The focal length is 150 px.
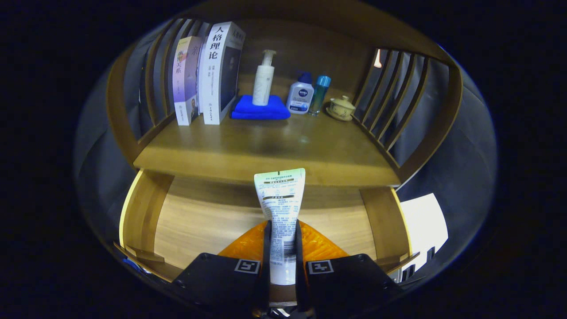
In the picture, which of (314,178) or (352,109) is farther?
(352,109)

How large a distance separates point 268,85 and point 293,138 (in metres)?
0.173

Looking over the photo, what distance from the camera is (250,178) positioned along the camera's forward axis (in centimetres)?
18.8

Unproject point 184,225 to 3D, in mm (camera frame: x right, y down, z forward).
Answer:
(-200, 135, 209)

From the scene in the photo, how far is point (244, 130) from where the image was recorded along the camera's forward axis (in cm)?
27.1

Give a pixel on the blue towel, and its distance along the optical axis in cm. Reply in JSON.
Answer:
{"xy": [260, 108], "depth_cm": 30.6}

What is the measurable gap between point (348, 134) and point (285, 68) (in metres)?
0.289

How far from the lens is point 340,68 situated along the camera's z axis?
0.335 metres

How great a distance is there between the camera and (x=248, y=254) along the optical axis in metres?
0.081

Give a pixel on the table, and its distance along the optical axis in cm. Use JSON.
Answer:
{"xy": [266, 150], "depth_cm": 23.5}

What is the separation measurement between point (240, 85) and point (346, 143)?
36.4 centimetres

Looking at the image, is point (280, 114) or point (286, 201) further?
point (280, 114)

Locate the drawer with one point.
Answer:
[145,217]

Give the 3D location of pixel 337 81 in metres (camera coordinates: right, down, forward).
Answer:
(0.166, -0.312, 0.375)

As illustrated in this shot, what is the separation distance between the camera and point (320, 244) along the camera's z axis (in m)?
0.096

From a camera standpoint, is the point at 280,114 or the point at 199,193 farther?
the point at 280,114

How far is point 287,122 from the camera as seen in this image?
32.6 centimetres

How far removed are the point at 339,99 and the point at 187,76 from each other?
399mm

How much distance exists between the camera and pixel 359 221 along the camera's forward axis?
28.0cm

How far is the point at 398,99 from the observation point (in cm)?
23.0

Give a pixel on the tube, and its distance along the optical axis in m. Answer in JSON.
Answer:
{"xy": [281, 208], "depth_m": 0.138}
